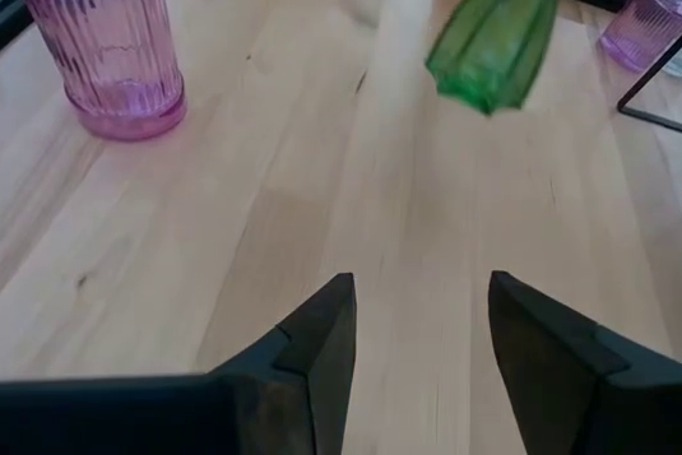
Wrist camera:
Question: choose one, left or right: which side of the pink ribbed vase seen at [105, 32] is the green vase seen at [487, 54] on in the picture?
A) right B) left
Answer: A

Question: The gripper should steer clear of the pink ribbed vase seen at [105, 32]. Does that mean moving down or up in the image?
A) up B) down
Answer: B

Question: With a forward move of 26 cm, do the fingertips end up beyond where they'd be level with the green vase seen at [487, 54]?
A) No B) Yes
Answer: B

